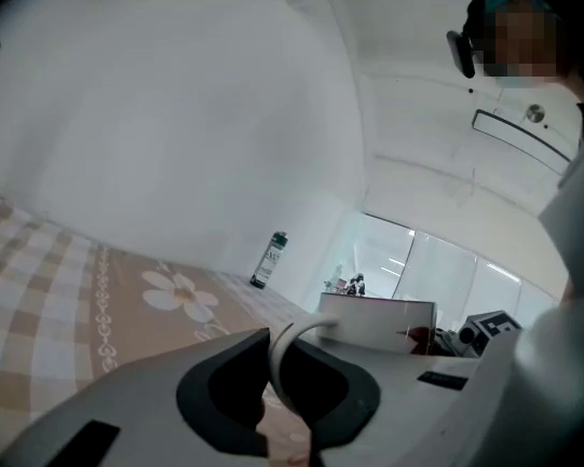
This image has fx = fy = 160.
Operator: Tell me the distance between the camera and the surface at (155,300). Answer in a sentence.
Robot: The surface at (155,300) sits about 20.7 centimetres away.
Operator: What depth does the camera see the surface at (185,120) at? Answer in a sentence.
Robot: I'd estimate 31.9 centimetres.
Operator: Find the depth of the surface at (312,220). Tell me briefly.
Robot: 114.5 centimetres or so.
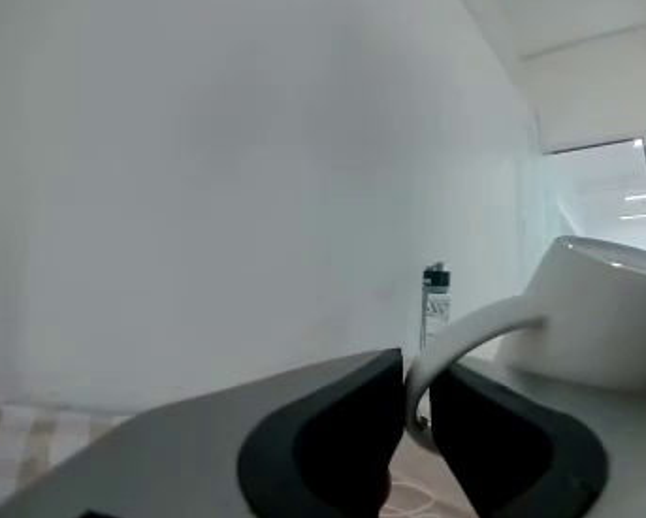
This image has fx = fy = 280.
Operator: Tell me the distance between the camera and the surface at (277,230). Answer in a sentence.
Robot: The surface at (277,230) sits about 52.4 centimetres away.
Operator: What depth does the camera see the surface at (332,226) at? Answer in a sentence.
Robot: I'd estimate 59.1 centimetres.
Operator: Find the depth of the surface at (464,208). Tell me briefly.
Robot: 92.5 centimetres or so.
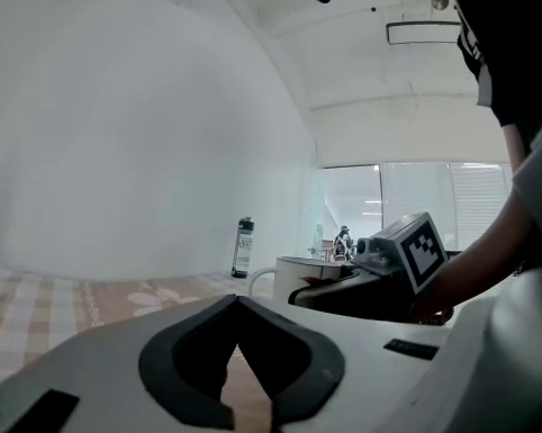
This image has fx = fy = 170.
Operator: Tell me the distance between the camera and the surface at (152,213). Answer in a sentence.
Robot: The surface at (152,213) sits about 42.5 centimetres away.
Operator: What depth does the camera see the surface at (254,107) at? Answer in a sentence.
Robot: I'd estimate 93.6 centimetres.
Operator: Find the depth of the surface at (364,162). Tell me briefly.
Robot: 253.8 centimetres or so.
